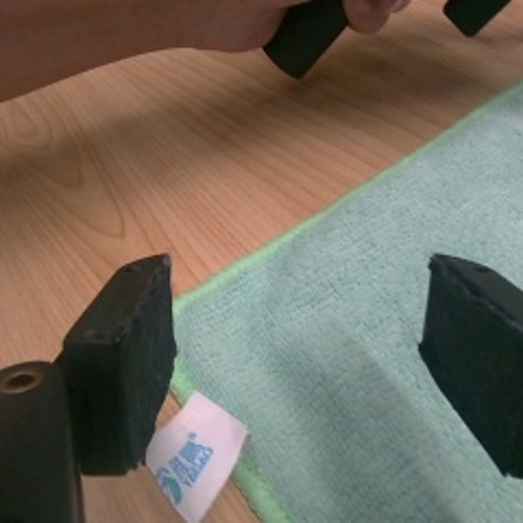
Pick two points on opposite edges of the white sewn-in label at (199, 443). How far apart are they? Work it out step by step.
True span: about 2.5 cm
Edge pixels: (166, 495), (222, 410)
Span in the image = sqrt((222 - 166)^2 + (495 - 410)^2) = 102 px
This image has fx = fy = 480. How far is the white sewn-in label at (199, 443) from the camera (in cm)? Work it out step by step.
Distance = focal length * true span / span in the image = 480 * 2.5 / 102 = 11.8 cm
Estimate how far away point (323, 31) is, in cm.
20.2
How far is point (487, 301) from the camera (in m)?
0.08
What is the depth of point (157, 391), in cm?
8.7
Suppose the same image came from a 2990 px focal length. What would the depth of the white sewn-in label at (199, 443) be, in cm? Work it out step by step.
Distance = focal length * true span / span in the image = 2990 * 2.5 / 102 = 73.3 cm
